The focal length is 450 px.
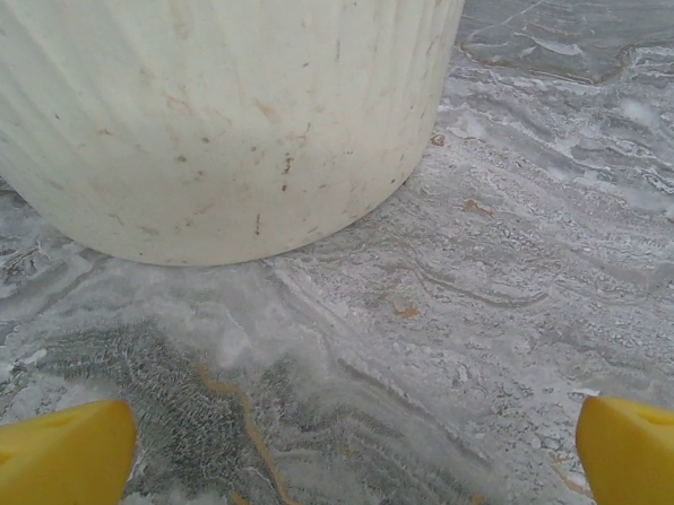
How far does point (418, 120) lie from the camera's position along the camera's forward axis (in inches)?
7.13

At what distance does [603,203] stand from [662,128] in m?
0.071

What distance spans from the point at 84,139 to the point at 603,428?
147 mm

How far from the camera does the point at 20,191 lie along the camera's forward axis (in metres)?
0.174

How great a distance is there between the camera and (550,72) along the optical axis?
258mm

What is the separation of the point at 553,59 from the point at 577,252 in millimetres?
148

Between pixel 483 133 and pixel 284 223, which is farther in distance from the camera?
pixel 483 133

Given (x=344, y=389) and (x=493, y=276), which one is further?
(x=493, y=276)

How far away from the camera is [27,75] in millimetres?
110

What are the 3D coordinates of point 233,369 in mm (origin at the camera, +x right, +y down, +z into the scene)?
(-37, 42, 158)

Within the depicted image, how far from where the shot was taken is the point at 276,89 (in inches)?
4.82

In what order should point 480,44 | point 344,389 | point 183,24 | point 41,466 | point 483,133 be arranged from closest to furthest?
1. point 41,466
2. point 183,24
3. point 344,389
4. point 483,133
5. point 480,44

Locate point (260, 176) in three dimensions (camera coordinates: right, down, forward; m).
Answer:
(-0.025, -0.025, 0.148)

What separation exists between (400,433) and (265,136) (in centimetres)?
10.3

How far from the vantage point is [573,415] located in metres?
0.143

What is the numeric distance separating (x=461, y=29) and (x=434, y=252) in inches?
7.34

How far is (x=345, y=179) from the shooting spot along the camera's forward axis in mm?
168

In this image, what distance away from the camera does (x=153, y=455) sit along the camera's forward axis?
142 millimetres

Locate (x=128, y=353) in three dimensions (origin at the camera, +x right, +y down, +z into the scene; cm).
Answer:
(-7.7, 3.7, 16.4)

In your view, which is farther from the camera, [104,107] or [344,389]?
[344,389]

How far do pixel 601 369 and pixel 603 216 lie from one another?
74mm

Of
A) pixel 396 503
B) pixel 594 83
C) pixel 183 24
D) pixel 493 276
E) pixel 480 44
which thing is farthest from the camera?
pixel 480 44

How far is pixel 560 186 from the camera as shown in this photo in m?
0.204
